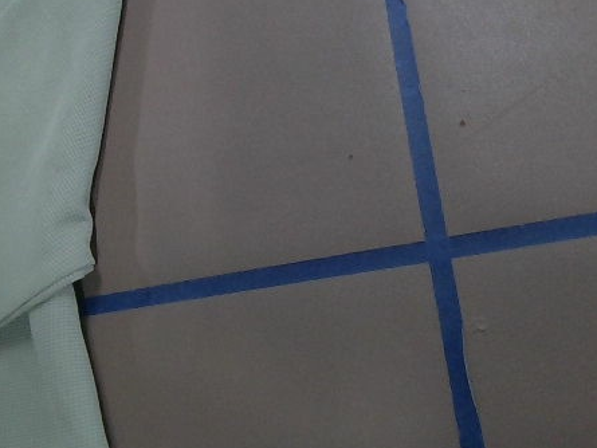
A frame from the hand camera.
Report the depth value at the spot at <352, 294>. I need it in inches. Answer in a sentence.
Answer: The distance from the camera to the spot at <352, 294> is 11.4 inches.
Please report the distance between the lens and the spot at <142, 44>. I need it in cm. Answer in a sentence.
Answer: Measured from the camera, the spot at <142, 44> is 34.8 centimetres away.
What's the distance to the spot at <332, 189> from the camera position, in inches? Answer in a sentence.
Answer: The spot at <332, 189> lies at roughly 11.9 inches from the camera.
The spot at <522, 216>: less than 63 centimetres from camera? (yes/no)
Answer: yes
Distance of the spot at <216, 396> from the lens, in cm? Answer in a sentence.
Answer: The depth of the spot at <216, 396> is 29.7 centimetres.
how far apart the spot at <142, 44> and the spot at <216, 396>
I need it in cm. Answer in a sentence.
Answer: The actual distance between the spot at <142, 44> and the spot at <216, 396> is close to 19.7 centimetres.
